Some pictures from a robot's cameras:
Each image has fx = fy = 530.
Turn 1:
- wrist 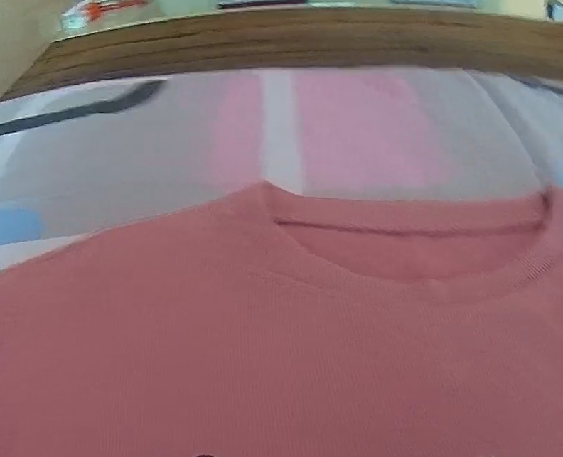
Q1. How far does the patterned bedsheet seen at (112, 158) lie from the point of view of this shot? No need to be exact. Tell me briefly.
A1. It's roughly 343 mm from the lens.

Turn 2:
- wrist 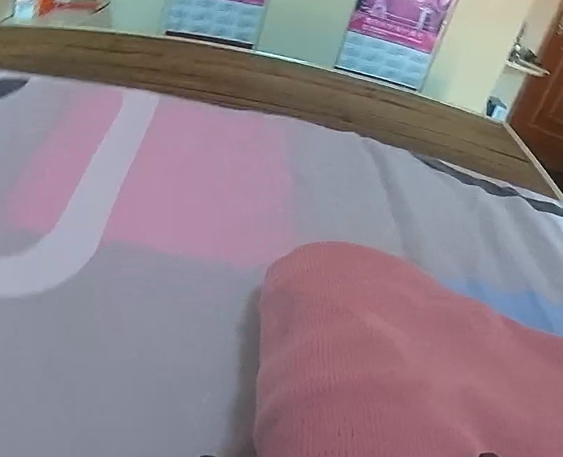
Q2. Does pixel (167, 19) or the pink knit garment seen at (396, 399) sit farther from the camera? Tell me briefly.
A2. My answer is pixel (167, 19).

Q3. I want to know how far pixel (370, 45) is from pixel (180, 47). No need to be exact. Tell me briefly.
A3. ~897 mm

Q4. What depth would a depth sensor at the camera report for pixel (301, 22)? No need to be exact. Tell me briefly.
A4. Somewhere near 2159 mm.

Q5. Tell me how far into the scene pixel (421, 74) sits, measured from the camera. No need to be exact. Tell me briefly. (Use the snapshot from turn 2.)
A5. 2281 mm from the camera.

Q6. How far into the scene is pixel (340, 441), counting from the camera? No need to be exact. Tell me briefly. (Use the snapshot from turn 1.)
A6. 170 mm, roughly.

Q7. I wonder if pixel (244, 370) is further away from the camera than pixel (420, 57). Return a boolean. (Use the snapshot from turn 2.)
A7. False

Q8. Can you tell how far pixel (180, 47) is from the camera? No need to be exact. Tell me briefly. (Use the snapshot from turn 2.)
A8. 1695 mm, roughly.

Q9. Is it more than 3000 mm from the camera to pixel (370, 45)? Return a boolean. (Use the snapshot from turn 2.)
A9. False

